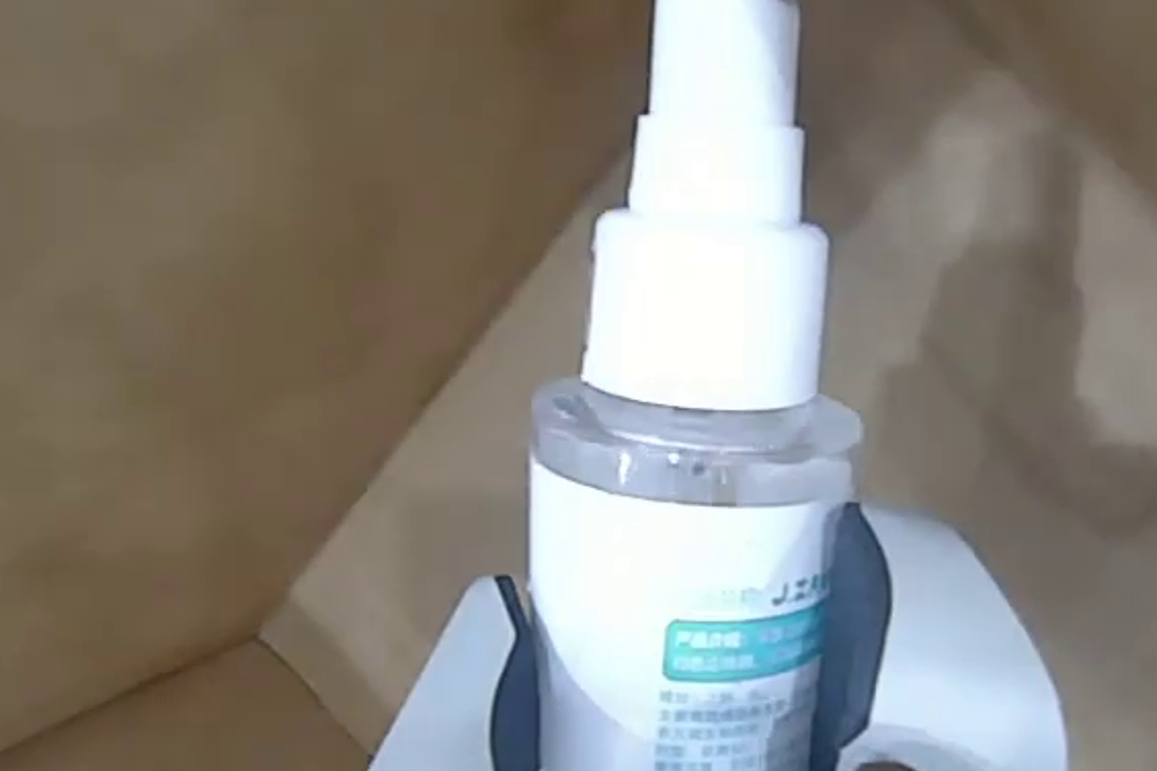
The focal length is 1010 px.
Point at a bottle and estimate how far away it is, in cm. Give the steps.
Position in the image: (694, 470)
Edge pixels: (529, 501), (828, 544)
Size in pixels = √((828 − 529)² + (544 − 501)²) = 302 px
Real size ≈ 3.3 cm
Depth = focal length × real size ÷ size in pixels = 1010 × 3.3 ÷ 302 = 11.0 cm
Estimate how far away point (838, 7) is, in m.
0.179
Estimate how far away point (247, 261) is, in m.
0.135
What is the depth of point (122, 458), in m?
0.148
